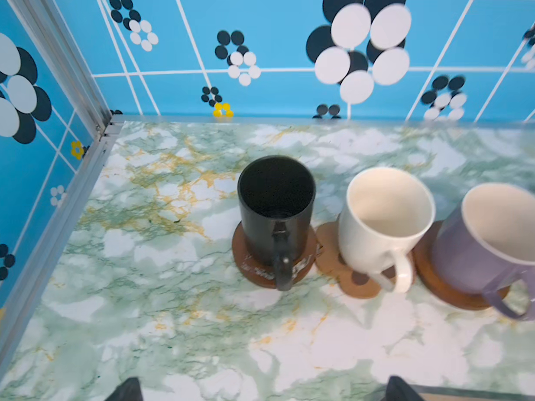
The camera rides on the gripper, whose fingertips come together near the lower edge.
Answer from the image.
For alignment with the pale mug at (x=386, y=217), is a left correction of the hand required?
No
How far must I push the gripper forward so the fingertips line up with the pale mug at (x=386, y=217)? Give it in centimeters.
24.9 cm
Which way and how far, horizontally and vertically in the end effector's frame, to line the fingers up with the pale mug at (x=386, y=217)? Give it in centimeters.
Right by 15.2 cm, then down by 5.7 cm
